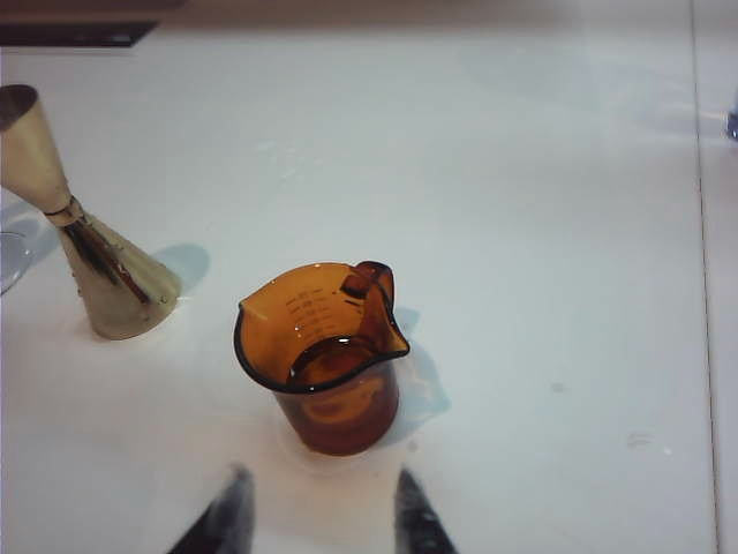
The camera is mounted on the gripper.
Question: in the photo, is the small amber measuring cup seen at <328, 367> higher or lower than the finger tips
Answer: higher

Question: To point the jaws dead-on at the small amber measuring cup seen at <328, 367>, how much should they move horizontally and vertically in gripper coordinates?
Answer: left 1.5 cm and down 7.5 cm

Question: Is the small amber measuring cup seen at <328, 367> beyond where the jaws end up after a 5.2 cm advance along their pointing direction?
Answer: yes

